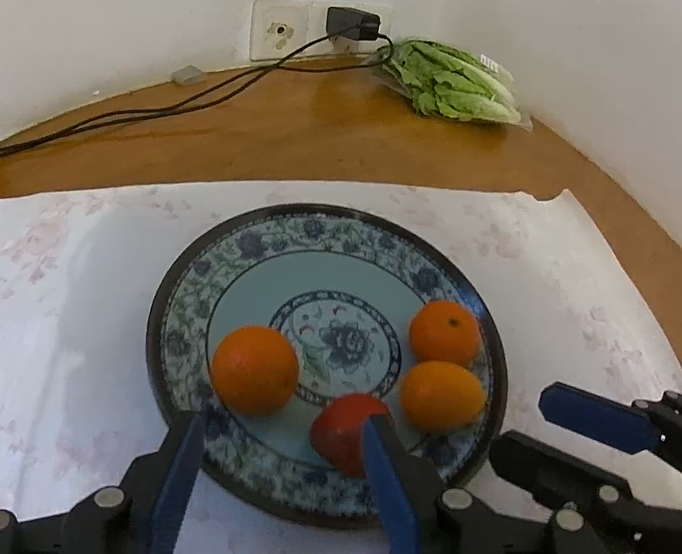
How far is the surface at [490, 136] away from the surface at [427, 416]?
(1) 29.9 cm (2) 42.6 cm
2
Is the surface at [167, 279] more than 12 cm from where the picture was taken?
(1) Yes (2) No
1
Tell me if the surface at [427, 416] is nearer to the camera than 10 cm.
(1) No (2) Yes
1
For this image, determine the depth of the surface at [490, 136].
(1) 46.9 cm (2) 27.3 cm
1
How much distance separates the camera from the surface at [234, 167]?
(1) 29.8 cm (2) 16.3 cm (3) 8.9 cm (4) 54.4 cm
1
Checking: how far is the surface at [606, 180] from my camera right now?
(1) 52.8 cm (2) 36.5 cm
1
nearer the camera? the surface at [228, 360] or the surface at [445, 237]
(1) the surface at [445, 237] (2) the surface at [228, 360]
2
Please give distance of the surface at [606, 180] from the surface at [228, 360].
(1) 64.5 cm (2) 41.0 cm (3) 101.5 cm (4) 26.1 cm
1
